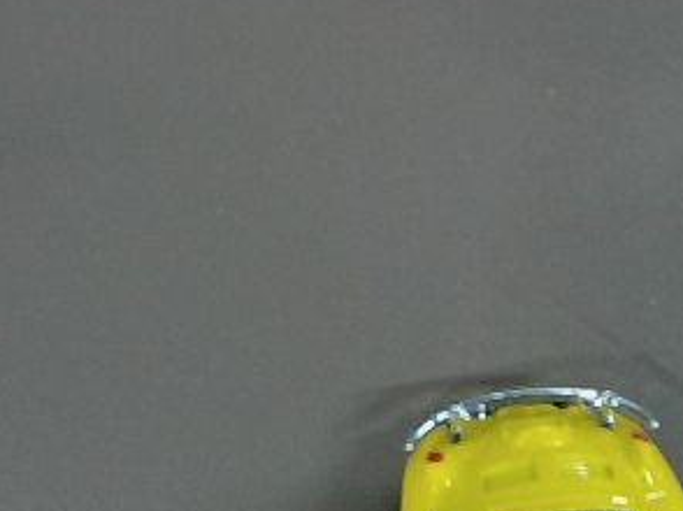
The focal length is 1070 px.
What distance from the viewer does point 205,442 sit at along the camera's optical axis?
19.1 cm

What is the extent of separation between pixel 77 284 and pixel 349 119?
57 mm

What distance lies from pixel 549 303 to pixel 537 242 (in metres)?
0.011

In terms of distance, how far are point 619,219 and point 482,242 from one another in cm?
2.6

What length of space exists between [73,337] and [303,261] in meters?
0.043

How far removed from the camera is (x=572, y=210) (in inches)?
7.70

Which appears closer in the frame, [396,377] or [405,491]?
[405,491]

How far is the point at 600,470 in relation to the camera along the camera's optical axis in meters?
0.163

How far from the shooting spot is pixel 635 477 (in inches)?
6.43

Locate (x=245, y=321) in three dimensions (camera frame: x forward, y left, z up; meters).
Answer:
(0.194, 0.017, -0.012)

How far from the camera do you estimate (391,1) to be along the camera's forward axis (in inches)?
7.99

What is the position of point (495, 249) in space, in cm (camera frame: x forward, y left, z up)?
(19.5, -2.8, 0.1)

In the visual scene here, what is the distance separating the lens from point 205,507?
0.190 metres

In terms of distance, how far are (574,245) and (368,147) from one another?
42 mm

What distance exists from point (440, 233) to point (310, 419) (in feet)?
0.133

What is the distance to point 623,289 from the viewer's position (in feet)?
0.633

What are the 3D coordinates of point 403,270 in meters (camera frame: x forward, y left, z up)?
(0.195, -0.011, -0.003)

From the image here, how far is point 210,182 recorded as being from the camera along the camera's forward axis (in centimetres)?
19.8

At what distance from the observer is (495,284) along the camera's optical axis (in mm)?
194

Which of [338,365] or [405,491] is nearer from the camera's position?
[405,491]

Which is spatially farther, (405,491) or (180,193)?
(180,193)
